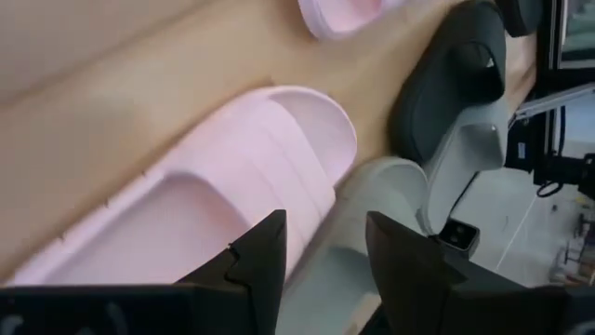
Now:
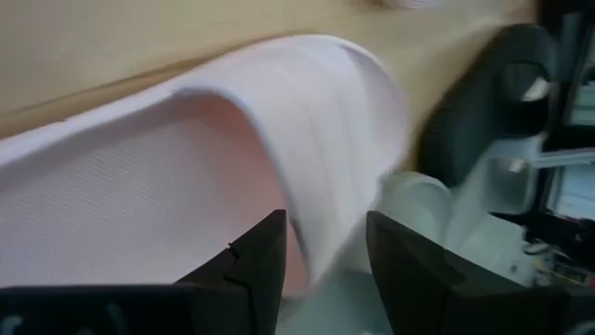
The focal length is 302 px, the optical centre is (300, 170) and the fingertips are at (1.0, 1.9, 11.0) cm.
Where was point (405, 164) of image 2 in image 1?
[375, 151]
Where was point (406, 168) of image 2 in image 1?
[376, 155]
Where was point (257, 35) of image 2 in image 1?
[227, 94]
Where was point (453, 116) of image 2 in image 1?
[410, 105]
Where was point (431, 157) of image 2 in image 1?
[399, 141]
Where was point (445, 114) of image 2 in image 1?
[404, 104]
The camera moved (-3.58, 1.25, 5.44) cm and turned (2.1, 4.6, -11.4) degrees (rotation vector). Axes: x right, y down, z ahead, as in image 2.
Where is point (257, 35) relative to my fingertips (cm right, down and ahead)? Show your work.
Match in image 1: (227, 94)
Lens distortion: small
Without the rotation = (227, 94) rotated by (-2.1, -4.6, 11.4) degrees = (217, 89)
Disparity in y = 89 - 35 = 54 px
Pixels from centre = 89 - 170 = -81 px
Depth = (focal length * move down - pixels from centre * move ahead) / disparity = (302 * 1.25 - (-81) * 5.44) / 54 = (377.5 - (-440.64)) / 54 = 818.14 / 54 = 15.2 cm
Right of the camera = (x - centre x) * depth / focal length = (257 - 300) * 15.2 / 302 = -2.2 cm
Down from the camera = (y - centre y) * depth / focal length = (35 - 170) * 15.2 / 302 = -6.8 cm
From the fingertips = (right, down, depth) - fingertips = (-2.2, -6.8, 15.2) - (1.0, 1.9, 11.0) = (-3.2, -8.7, 4.2) cm
Between the fingers? no
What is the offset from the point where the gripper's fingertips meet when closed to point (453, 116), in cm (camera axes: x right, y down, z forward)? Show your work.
Match in image 1: (410, 105)
Lens distortion: small
Without the rotation = (410, 105) rotated by (-2.1, -4.6, 11.4) degrees = (392, 138)
Disparity in x = 392 - 453 = -61 px
Pixels from centre = 392 - 300 = 92 px
Depth = (focal length * move right - pixels from centre * move ahead) / disparity = (302 * (-3.58) - 92 * 5.44) / (-61) = (-1081.16 - 500.48) / (-61) = -1581.64 / (-61) = 25.9 cm
Right of the camera = (x - centre x) * depth / focal length = (453 - 300) * 25.9 / 302 = 13.1 cm
Down from the camera = (y - centre y) * depth / focal length = (116 - 170) * 25.9 / 302 = -4.6 cm
From the fingertips = (right, down, depth) - fingertips = (13.1, -4.6, 25.9) - (1.0, 1.9, 11.0) = (12.1, -6.5, 14.9) cm
Between the fingers? no
